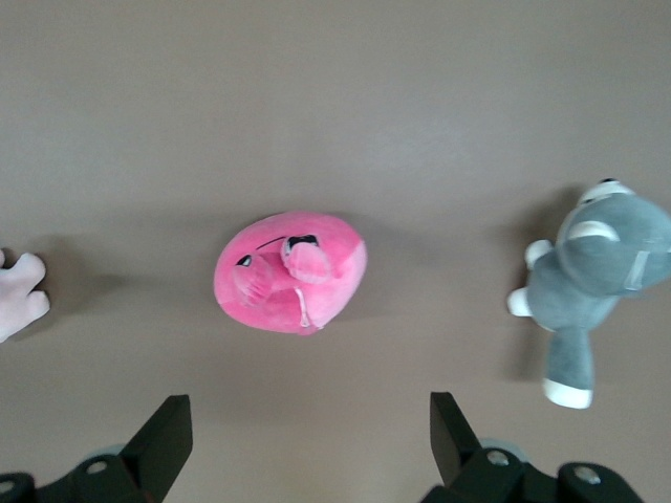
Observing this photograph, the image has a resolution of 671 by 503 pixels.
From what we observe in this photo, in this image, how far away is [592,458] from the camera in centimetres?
62.2

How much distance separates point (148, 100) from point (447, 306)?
1.641ft

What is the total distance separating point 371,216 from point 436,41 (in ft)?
0.79

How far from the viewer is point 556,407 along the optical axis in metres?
0.61

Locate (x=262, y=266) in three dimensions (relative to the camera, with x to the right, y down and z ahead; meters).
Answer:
(-0.074, 0.013, 0.400)

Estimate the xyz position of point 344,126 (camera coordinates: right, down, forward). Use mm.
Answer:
(8, -169, 540)

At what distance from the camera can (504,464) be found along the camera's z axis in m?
0.10

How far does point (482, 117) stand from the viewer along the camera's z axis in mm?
534

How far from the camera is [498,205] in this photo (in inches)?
21.85

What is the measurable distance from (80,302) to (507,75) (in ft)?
2.22

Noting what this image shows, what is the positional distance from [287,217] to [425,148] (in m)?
0.21

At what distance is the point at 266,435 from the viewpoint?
62.7 centimetres

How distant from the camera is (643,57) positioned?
1.693 ft

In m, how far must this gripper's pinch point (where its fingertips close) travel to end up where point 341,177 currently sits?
0.42

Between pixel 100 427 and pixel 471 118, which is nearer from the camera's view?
pixel 471 118

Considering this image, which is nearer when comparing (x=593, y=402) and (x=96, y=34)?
(x=96, y=34)

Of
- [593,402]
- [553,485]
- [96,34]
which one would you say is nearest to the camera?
[553,485]

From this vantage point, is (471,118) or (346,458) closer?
(471,118)

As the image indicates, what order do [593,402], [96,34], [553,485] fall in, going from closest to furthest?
1. [553,485]
2. [96,34]
3. [593,402]

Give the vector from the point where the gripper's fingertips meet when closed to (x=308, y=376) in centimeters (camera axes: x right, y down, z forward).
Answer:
(-3.3, 12.5, 44.4)

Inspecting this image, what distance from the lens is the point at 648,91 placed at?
20.60 inches

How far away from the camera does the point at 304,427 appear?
623mm

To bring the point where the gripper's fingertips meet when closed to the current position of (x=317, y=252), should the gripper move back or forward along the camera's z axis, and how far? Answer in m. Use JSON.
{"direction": "forward", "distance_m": 0.223}

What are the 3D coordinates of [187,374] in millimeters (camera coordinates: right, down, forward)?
(-228, 184, 611)

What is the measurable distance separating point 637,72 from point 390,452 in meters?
0.63

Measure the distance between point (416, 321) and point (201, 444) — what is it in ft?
1.27

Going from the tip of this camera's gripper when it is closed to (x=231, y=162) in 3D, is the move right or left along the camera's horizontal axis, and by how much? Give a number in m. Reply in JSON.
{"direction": "left", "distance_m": 0.135}
